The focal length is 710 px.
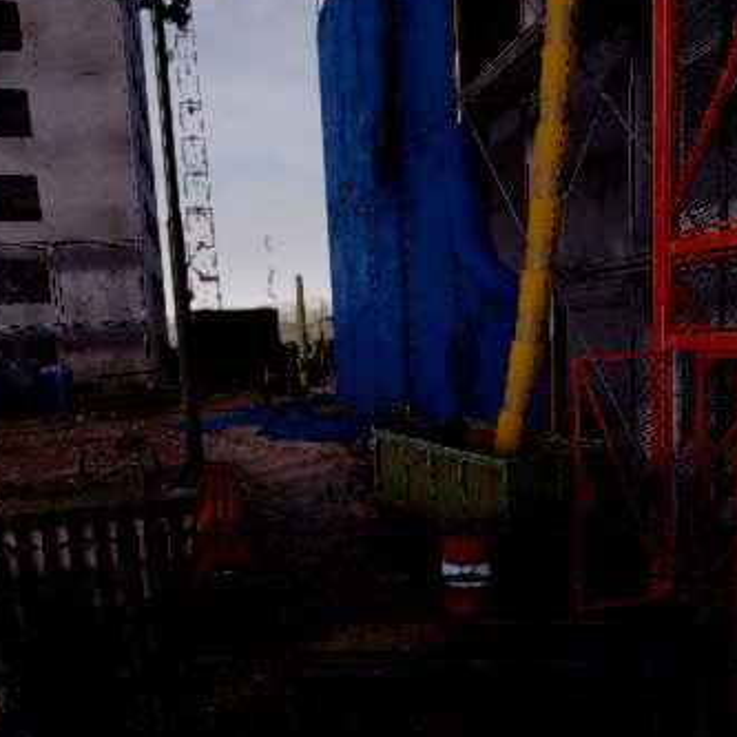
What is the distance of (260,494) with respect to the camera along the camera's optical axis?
14.6m

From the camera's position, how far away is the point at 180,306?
15117 millimetres

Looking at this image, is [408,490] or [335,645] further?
[408,490]

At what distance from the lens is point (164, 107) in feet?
49.1

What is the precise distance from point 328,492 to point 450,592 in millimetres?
6777

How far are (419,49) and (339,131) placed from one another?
33.1 ft

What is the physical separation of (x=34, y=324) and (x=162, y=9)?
24.9 metres

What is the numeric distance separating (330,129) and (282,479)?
17.7 meters

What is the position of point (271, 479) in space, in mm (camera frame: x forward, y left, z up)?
(16163, 2277, -2629)

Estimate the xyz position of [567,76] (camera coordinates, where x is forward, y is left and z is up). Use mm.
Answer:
(9942, -2652, 3852)

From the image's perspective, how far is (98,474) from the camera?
54.1ft

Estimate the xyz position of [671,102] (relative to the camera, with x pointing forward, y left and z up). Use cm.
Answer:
(708, -288, 249)

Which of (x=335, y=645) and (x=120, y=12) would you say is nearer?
(x=335, y=645)

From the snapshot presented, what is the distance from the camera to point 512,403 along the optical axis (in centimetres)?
1009

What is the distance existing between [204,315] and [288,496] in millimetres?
34205

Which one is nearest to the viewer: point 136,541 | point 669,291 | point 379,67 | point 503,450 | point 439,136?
point 136,541

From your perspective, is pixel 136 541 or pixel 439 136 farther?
pixel 439 136

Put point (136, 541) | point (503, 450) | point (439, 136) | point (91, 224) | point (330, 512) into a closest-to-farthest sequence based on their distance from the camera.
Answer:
point (136, 541) → point (503, 450) → point (330, 512) → point (439, 136) → point (91, 224)

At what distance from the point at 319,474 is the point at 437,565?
7.09m

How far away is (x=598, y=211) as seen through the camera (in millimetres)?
21261

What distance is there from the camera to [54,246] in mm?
35734

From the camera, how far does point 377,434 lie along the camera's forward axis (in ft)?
36.8

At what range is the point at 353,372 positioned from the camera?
1098 inches
